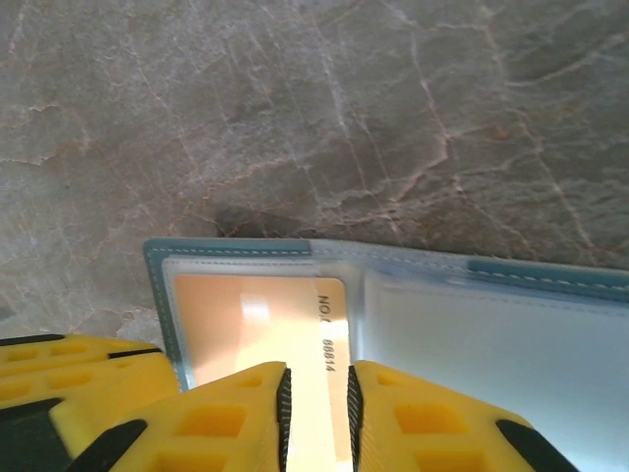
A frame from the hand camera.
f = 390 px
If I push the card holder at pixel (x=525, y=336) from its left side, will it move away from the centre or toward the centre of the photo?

away from the centre

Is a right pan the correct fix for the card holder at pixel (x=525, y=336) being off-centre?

yes

